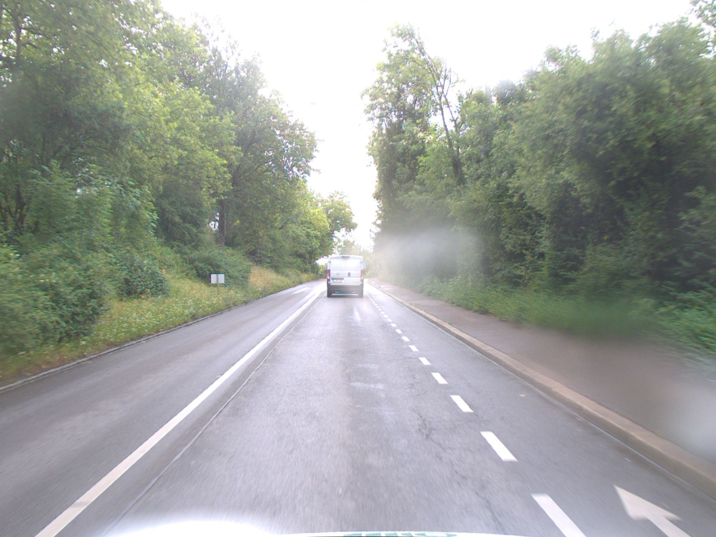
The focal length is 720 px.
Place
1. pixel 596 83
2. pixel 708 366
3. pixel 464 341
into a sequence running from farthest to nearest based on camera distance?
pixel 464 341
pixel 596 83
pixel 708 366

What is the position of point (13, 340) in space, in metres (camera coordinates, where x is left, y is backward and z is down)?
(5.49, -11.56, 1.10)

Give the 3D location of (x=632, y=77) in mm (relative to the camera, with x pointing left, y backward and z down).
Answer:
(-4116, -10790, -2729)

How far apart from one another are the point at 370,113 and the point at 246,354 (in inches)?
1453

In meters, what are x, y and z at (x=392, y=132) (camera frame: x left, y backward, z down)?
(-2.28, -47.75, -8.56)

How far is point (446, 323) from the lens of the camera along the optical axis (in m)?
18.9

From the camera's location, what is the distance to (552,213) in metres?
16.7

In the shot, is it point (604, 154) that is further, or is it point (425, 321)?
point (425, 321)

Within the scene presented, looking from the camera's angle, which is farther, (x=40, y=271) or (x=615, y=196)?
(x=40, y=271)

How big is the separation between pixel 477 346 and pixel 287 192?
145 ft

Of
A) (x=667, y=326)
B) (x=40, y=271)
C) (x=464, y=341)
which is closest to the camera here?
(x=667, y=326)

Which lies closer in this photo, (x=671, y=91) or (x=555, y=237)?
(x=671, y=91)

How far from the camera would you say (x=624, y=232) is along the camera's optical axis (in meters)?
12.0

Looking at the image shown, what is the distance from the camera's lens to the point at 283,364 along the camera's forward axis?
11.6 m

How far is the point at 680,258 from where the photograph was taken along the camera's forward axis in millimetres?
10971

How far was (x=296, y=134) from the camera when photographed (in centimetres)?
5572

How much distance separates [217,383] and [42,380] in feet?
12.3

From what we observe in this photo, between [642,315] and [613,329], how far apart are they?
1.07m

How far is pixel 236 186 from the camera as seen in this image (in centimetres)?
5134

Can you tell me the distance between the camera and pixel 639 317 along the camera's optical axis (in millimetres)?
10444

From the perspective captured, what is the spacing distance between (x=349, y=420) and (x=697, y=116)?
6619 millimetres

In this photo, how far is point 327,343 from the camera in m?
14.9

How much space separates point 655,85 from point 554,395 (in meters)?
4.75
